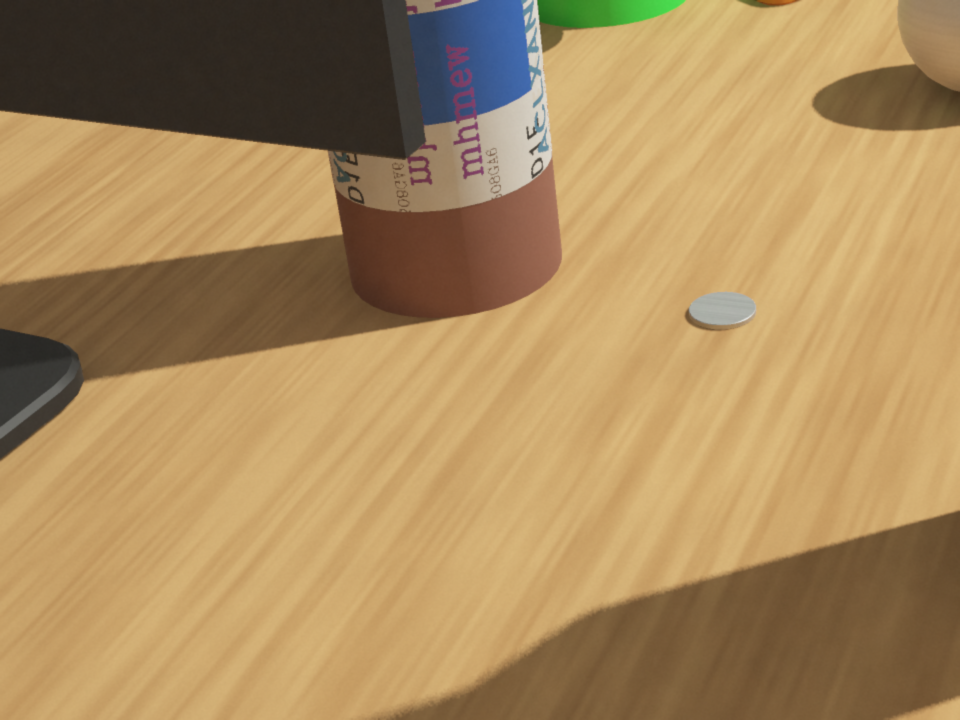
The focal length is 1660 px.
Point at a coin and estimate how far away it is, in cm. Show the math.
Location: (722, 310)
Endpoints: (689, 311), (755, 311)
Size in pixels = 755 - 689 = 66 px
Real size: about 2.1 cm
Depth = focal length * real size / size in pixels = 1660 * 2.1 / 66 = 52.8 cm
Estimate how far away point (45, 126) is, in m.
0.754
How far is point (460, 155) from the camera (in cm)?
53.0
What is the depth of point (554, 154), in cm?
66.3
